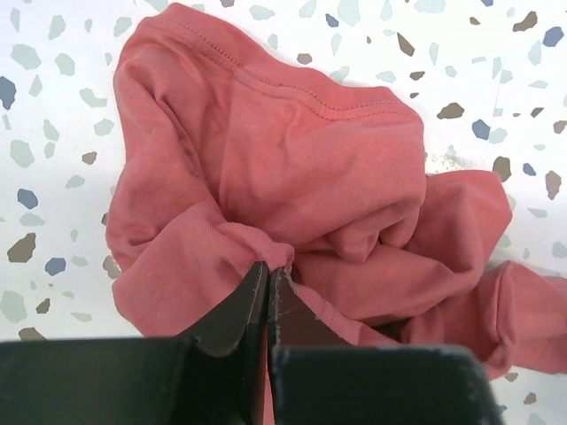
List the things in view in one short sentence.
There is a crumpled coral-red cloth, a dark gripper and a speckled white surface.
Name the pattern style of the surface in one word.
Terrazzo
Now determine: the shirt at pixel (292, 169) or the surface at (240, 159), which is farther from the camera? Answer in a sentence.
That would be the surface at (240, 159).
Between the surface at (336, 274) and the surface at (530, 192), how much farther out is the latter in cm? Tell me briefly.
Looks like 5.2 centimeters.
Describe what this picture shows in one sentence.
A crumpled coral-red piece of fabric, possibly a garment, lies on a white speckled surface with the dark fingers of a gripper touching it.
